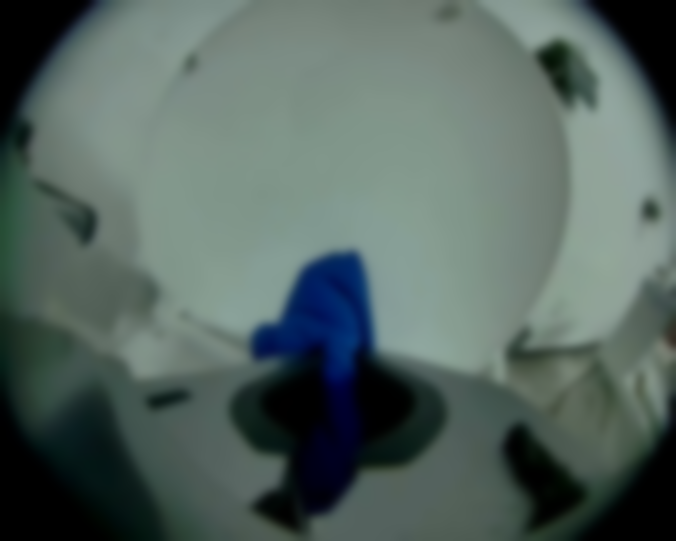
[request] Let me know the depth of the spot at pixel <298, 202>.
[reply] 4.5 inches
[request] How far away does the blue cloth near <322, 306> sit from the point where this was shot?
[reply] 4.2 inches
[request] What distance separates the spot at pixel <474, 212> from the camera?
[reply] 3.5 inches
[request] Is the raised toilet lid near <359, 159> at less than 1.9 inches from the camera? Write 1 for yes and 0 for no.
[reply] 0
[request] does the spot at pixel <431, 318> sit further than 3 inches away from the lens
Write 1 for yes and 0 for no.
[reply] 1
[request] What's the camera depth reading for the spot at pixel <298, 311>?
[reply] 4.3 inches
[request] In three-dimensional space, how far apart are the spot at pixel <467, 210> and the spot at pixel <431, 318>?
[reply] 3.2 inches
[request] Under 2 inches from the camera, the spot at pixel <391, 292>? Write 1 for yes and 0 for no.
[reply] 0
